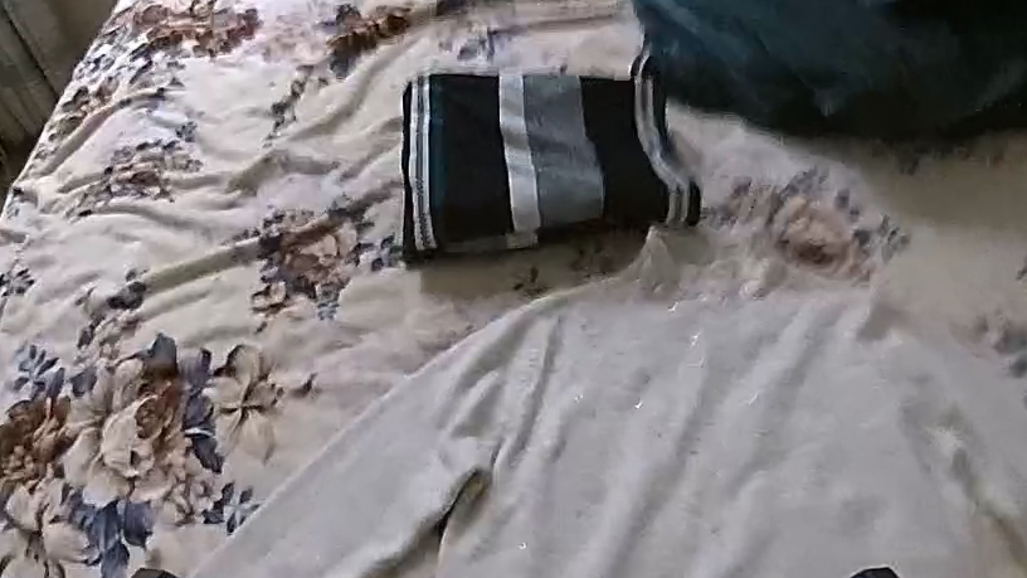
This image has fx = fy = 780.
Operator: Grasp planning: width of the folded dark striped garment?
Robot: about 9 inches
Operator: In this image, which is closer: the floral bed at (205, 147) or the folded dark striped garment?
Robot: the folded dark striped garment
